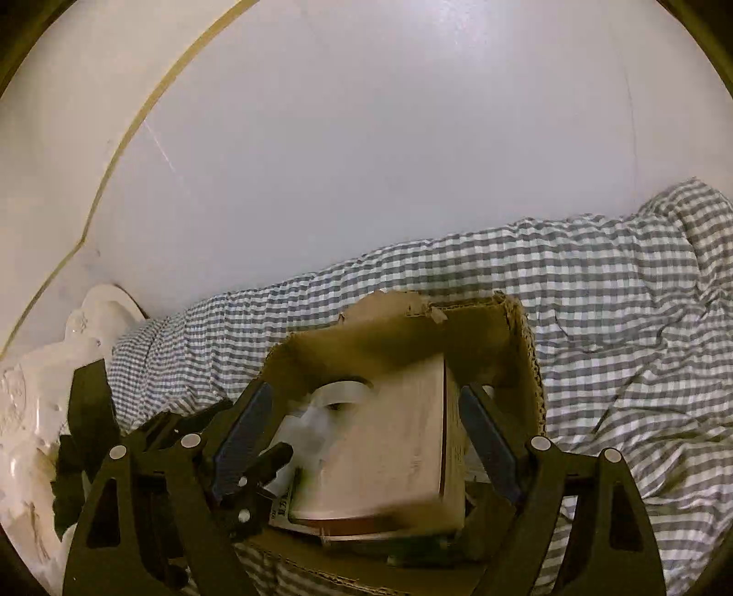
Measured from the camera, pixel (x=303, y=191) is 34.0cm away.
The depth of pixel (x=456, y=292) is 31.4cm.
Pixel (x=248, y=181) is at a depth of 32.2cm.
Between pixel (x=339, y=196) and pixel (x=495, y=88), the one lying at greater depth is pixel (x=339, y=196).
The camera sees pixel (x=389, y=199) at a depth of 34.7cm.
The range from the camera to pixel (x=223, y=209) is 34.7cm.
